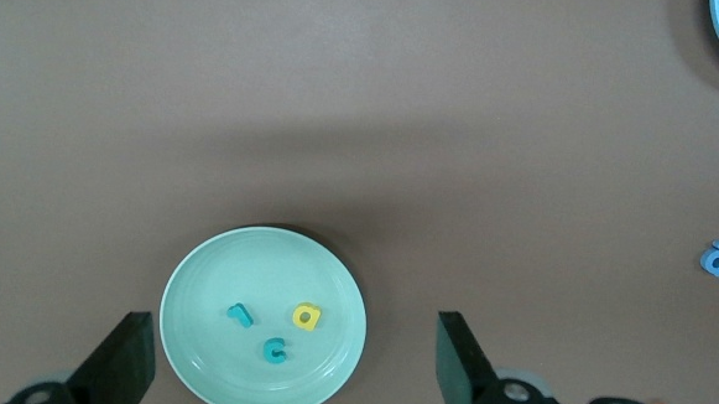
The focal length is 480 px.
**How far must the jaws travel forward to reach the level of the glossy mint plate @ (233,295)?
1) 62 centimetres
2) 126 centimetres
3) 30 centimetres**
3

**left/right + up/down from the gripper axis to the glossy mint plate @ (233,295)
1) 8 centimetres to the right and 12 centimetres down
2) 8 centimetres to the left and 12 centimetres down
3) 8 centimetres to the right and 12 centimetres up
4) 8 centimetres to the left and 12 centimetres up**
2

